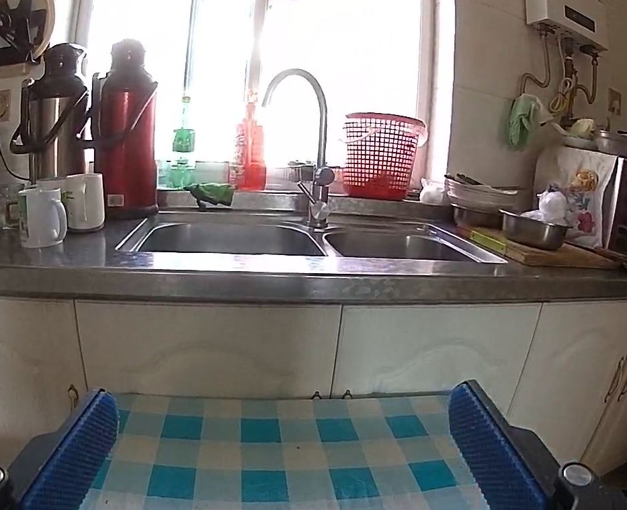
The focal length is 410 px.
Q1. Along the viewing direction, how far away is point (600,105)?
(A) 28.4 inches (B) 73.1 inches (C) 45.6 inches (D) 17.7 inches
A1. C

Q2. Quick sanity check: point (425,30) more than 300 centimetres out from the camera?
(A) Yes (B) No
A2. B

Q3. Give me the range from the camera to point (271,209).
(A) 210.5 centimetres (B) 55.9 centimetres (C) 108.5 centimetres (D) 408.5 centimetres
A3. C

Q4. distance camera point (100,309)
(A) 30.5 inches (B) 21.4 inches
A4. B

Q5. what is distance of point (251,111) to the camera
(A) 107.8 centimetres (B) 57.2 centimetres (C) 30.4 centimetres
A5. A

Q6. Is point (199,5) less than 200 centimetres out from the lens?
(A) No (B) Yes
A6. B

